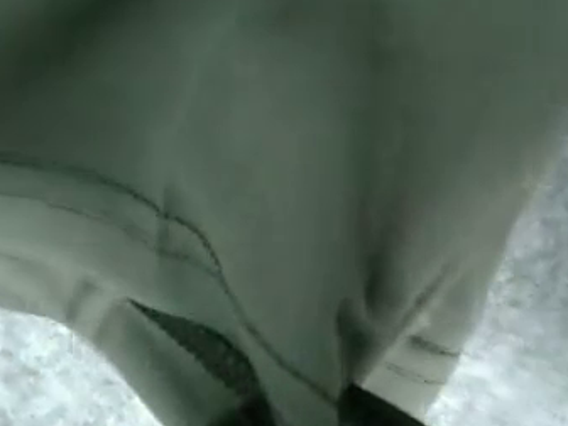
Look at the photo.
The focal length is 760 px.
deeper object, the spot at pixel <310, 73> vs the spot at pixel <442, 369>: The spot at pixel <442, 369>
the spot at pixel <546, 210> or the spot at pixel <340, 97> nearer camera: The spot at pixel <340, 97>
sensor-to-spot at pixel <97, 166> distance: 14 cm
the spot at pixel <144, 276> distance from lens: 14 cm
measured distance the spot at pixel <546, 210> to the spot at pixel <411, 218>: 4 cm
